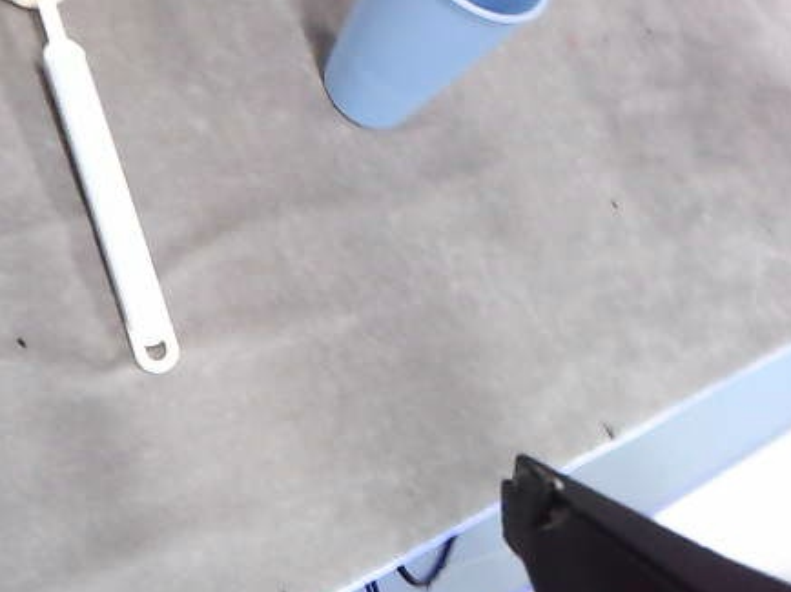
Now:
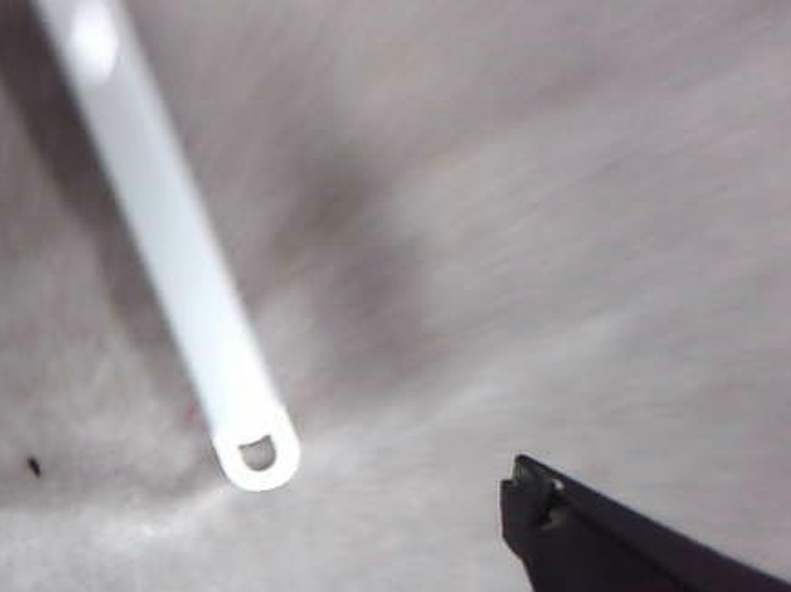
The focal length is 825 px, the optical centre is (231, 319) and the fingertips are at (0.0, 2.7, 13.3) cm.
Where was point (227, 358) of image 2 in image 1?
[143, 296]
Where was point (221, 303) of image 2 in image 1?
[142, 264]
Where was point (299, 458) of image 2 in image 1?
[179, 358]
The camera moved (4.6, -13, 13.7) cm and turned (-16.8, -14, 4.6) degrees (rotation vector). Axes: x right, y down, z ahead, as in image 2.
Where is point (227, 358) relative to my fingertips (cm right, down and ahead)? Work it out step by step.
Match in image 1: (143, 296)
Lens distortion: small
With the camera's turn undone = (143, 296) rotated by (16.8, 14, -4.6) degrees = (336, 42)
Disparity in y = 42 - 358 = -316 px
Pixels from centre = 42 - 319 = -277 px
Depth = (focal length * move down - pixels from centre * move ahead) / disparity = (825 * (-13) - (-277) * 13.7) / (-316) = (-10725 - (-3794.9)) / (-316) = -6930.1 / (-316) = 21.9 cm
Right of the camera = (x - centre x) * depth / focal length = (227 - 231) * 21.9 / 825 = -0.1 cm
Down from the camera = (y - centre y) * depth / focal length = (358 - 319) * 21.9 / 825 = 1.0 cm
Offset = (right, down, depth) - fingertips = (-0.1, 1.0, 21.9) - (0.0, 2.7, 13.3) = (-0.1, -1.7, 8.6) cm
Would closing now pinch that exact spot? no
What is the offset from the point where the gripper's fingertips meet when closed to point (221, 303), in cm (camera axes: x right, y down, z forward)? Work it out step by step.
Match in image 1: (142, 264)
Lens distortion: small
With the camera's turn undone = (142, 264) rotated by (16.8, 14, -4.6) degrees = (332, 7)
Disparity in y = 7 - 303 = -296 px
Pixels from centre = 7 - 319 = -312 px
Depth = (focal length * move down - pixels from centre * move ahead) / disparity = (825 * (-13) - (-312) * 13.7) / (-296) = (-10725 - (-4274.4)) / (-296) = -6450.6 / (-296) = 21.8 cm
Right of the camera = (x - centre x) * depth / focal length = (221 - 231) * 21.8 / 825 = -0.3 cm
Down from the camera = (y - centre y) * depth / focal length = (303 - 319) * 21.8 / 825 = -0.4 cm
Offset = (right, down, depth) - fingertips = (-0.3, -0.4, 21.8) - (0.0, 2.7, 13.3) = (-0.3, -3.1, 8.5) cm
Would closing now pinch that exact spot? no
